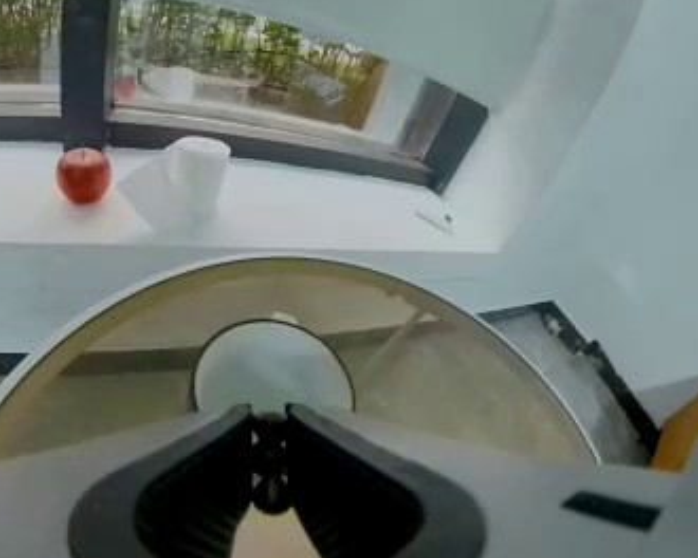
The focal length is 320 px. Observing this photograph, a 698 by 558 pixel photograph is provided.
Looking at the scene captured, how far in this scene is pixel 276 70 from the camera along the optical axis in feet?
2.22

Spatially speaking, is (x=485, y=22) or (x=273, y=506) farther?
(x=485, y=22)

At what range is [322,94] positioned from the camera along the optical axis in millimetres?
788

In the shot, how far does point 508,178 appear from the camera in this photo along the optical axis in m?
0.78

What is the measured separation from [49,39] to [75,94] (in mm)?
232

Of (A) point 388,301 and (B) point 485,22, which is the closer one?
(A) point 388,301

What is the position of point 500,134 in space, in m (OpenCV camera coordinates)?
(0.404, -0.363, 0.778)

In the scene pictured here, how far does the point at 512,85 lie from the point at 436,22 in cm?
30.7

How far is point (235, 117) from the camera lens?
2.172ft

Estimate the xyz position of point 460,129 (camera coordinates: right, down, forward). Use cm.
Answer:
(32.8, -41.3, 86.2)

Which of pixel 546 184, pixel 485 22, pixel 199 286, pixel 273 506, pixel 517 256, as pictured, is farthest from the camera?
pixel 517 256

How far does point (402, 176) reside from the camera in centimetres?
90.4

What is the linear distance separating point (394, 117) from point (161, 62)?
2.279ft

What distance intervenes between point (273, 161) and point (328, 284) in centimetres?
42.5

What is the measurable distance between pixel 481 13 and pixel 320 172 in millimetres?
490

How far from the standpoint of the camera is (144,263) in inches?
14.64

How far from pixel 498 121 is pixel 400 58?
377mm

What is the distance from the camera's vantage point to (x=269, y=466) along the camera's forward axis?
10.0 centimetres

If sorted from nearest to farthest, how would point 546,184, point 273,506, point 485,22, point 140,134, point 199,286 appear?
point 273,506 < point 199,286 < point 140,134 < point 485,22 < point 546,184

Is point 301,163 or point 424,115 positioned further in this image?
point 424,115

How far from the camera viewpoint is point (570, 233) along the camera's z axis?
3.297ft

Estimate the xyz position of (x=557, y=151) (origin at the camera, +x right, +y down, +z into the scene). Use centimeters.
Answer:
(49.4, -28.2, 67.9)

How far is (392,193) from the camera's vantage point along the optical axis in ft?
2.67
